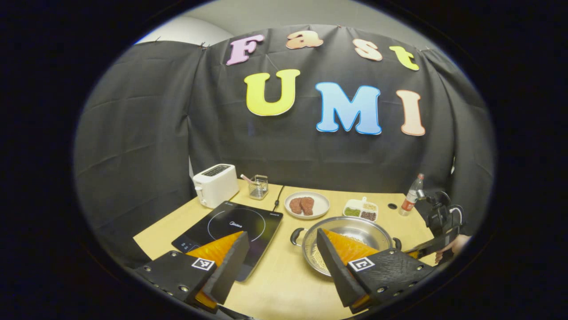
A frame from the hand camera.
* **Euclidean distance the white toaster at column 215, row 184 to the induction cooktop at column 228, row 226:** 9 inches
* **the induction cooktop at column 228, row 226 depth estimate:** 17 inches
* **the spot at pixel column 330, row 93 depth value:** 25 inches
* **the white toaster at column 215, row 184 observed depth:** 23 inches
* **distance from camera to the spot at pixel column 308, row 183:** 33 inches
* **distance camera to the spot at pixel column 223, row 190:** 25 inches
